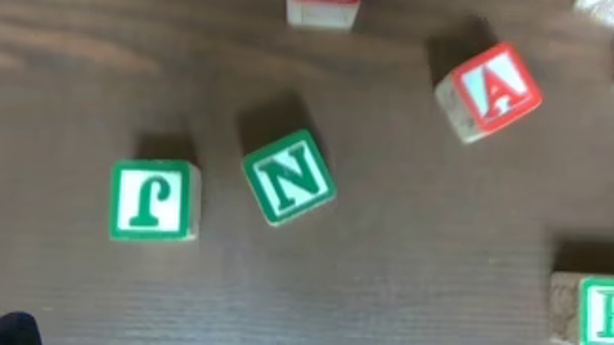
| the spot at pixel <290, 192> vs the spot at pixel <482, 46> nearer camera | spot at pixel <290, 192> |
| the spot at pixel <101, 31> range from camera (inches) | 10.8 |
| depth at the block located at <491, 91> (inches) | 9.7 |
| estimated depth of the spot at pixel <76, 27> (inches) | 10.8 |
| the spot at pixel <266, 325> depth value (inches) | 10.5 |
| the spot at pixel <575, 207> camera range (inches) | 10.8 |
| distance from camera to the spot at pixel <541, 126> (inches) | 10.9 |
